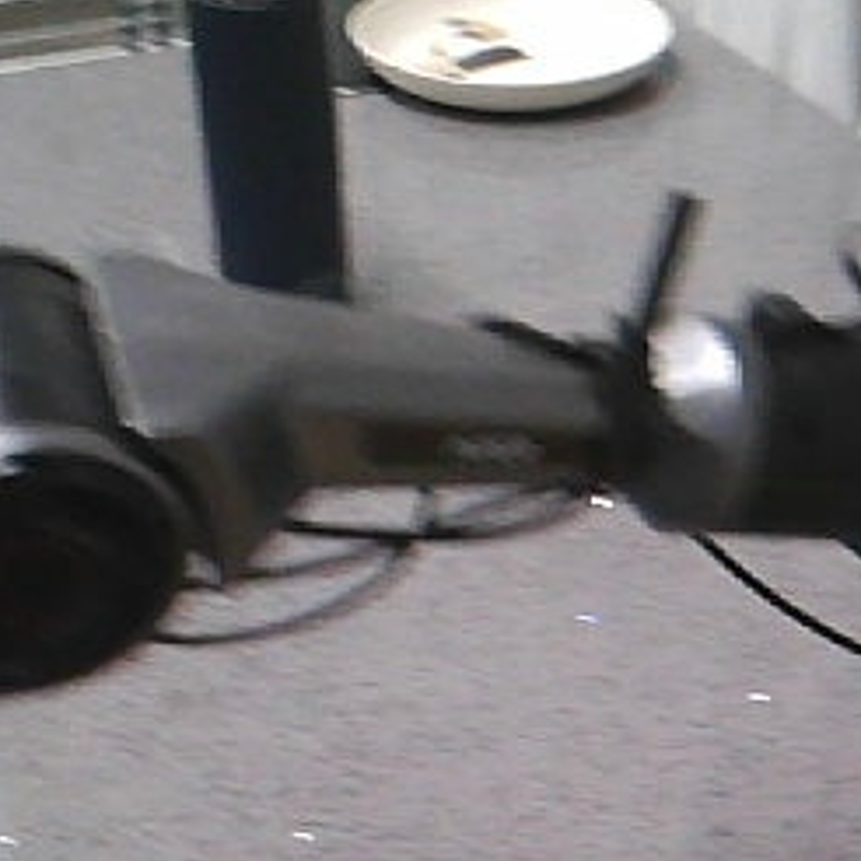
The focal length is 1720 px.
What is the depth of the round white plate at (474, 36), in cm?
119.2
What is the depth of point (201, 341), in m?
0.37
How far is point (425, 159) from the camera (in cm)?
111.0
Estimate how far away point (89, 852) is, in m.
0.61
